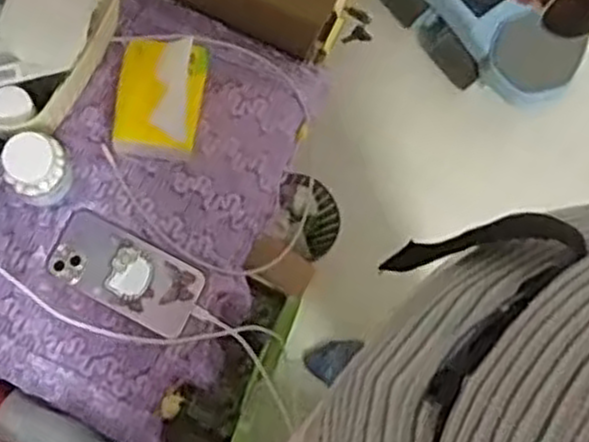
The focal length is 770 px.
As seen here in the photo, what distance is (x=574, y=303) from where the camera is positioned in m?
0.34

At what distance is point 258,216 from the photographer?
87.3 cm

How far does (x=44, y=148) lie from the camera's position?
738 millimetres

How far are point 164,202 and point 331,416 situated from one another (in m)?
0.42

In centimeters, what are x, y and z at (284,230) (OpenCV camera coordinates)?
(-2.1, 1.1, 124.2)

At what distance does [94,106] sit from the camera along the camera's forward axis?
0.85 m

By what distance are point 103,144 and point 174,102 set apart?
0.12 metres

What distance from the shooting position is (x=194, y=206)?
0.85 metres

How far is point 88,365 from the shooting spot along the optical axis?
812 millimetres

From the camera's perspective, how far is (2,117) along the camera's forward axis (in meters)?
0.75

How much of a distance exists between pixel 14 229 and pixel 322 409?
466mm

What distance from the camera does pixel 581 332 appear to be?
0.33 m

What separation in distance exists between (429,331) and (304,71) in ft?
1.75

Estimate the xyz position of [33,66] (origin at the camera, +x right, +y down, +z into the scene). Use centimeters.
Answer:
(-26.2, -15.3, 73.1)

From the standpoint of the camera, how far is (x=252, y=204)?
0.87 meters

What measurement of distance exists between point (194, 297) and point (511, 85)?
75.7cm

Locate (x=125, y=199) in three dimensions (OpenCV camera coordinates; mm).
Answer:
(-188, -24, 840)
